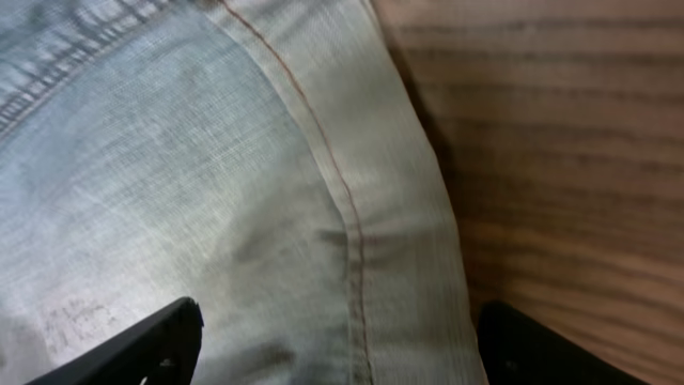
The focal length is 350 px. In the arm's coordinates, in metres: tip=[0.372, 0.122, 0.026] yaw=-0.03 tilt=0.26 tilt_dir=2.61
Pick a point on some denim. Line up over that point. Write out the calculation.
Denim: pixel (221, 180)
Spot straight below the gripper: (358, 264)
Offset right in the picture ≈ -0.056 m
Offset up in the picture ≈ 0.025 m
Picture right, in the arm's axes = (cos(yaw), sin(yaw)) = (cos(-0.03), sin(-0.03)) = (1.000, -0.030)
Picture up, in the arm's axes = (-sin(yaw), cos(yaw)) = (0.030, 1.000)
Move = offset right × picture right + offset up × picture up = -0.056 × (1.000, -0.030) + 0.025 × (0.030, 1.000) = (-0.055, 0.027) m
Target = tip + move = (0.372, 0.122) + (-0.055, 0.027) = (0.317, 0.149) m
Length of the move = √((-0.055)² + 0.027²) = 0.061 m
Already lined up (within 0.02 m)? 0.061 ≥ 0.02, so no
